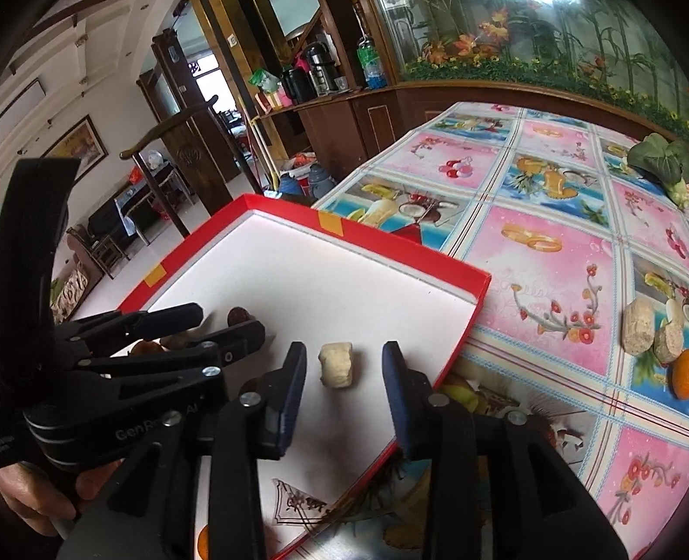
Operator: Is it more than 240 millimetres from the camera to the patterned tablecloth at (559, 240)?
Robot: No
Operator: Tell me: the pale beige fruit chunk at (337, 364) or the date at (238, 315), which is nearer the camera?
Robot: pale beige fruit chunk
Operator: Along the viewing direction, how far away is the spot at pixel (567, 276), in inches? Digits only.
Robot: 5.4
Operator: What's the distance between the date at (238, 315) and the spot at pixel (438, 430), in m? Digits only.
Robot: 0.138
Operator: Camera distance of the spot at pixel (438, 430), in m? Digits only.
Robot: 0.066
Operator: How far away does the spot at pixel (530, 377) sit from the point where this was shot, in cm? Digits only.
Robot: 10.9
